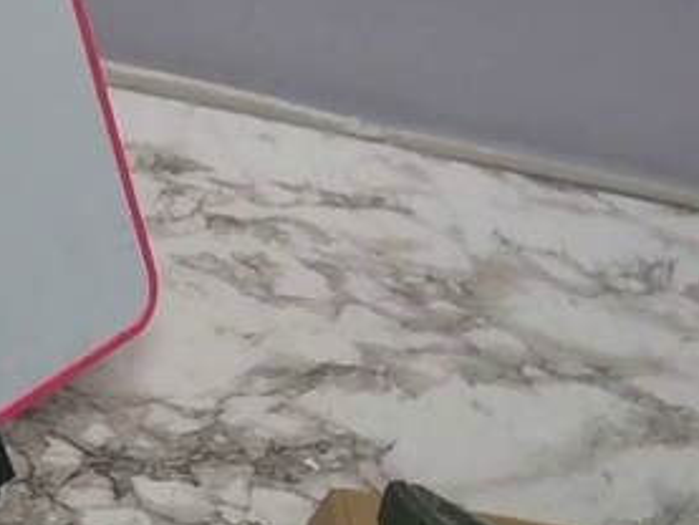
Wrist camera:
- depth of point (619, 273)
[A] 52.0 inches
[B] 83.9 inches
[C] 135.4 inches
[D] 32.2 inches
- [D]
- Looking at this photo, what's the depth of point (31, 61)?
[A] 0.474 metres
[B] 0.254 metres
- [A]
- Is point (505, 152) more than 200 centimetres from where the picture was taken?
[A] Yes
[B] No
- [B]
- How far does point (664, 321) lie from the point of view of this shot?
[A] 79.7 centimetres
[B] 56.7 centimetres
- [A]
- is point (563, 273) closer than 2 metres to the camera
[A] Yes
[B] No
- [A]
